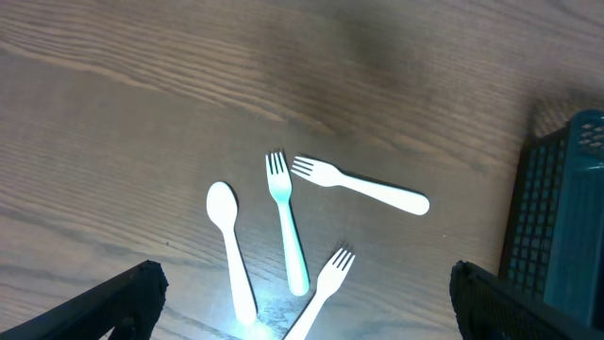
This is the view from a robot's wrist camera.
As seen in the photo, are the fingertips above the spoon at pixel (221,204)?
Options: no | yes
no

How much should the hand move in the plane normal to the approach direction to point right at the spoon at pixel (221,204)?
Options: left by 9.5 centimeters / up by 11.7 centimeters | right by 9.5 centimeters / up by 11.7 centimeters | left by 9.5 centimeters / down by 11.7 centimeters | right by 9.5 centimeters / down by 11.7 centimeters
left by 9.5 centimeters / down by 11.7 centimeters

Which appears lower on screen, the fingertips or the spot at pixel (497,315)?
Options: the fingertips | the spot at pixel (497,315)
the spot at pixel (497,315)

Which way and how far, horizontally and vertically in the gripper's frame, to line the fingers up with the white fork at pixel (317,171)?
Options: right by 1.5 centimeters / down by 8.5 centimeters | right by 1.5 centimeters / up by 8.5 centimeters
right by 1.5 centimeters / down by 8.5 centimeters

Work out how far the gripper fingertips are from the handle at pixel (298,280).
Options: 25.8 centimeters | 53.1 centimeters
25.8 centimeters

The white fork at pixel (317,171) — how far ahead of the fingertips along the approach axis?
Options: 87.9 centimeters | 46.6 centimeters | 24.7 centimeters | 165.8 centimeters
24.7 centimeters

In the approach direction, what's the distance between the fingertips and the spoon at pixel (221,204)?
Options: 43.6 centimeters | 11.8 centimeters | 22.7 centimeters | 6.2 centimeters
22.7 centimeters

